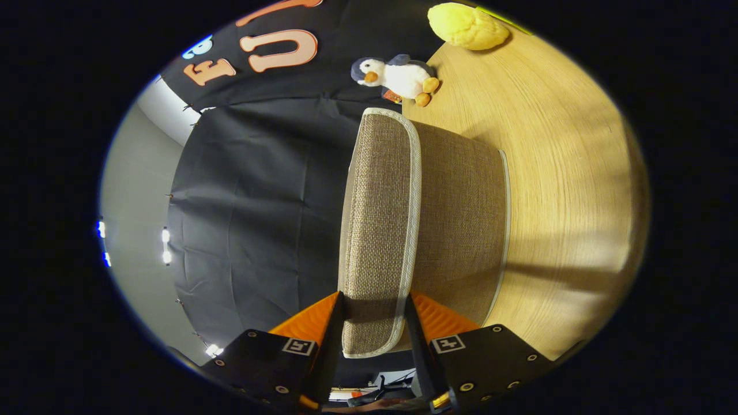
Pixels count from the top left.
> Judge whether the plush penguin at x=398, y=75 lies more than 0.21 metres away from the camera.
Yes.
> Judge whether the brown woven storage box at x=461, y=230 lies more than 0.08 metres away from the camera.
Yes.
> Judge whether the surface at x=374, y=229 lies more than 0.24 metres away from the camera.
No.
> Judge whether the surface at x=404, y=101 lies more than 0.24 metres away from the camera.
Yes.
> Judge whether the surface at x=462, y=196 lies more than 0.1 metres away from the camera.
Yes.
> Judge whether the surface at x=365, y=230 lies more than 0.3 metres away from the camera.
No.
